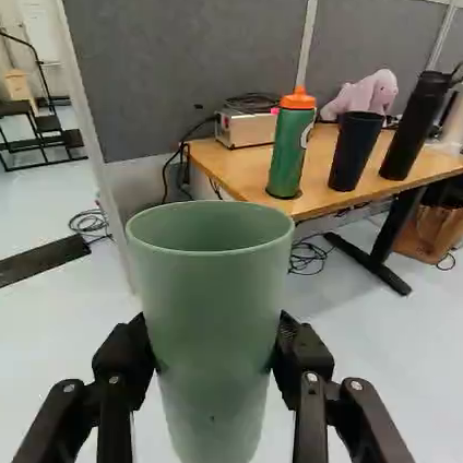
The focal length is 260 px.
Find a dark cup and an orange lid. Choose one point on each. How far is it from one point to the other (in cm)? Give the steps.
Dark cup: pixel (356, 152), depth ≈ 57.4 cm
Orange lid: pixel (297, 101), depth ≈ 49.0 cm
Offset across the image ≈ 16.9 cm
Depth offset = 57.4 - 49.0 = 8.4 cm
Straight-line distance = √(offset across the image² + depth offset²) = √(16.9² + 8.4²) = 18.9 cm
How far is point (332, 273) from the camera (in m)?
1.392
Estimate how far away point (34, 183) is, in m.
2.280
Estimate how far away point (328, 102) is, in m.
1.157
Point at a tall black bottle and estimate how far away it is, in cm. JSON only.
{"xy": [416, 122], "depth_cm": 60.3}
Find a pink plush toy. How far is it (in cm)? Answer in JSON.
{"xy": [365, 95], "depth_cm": 96.9}
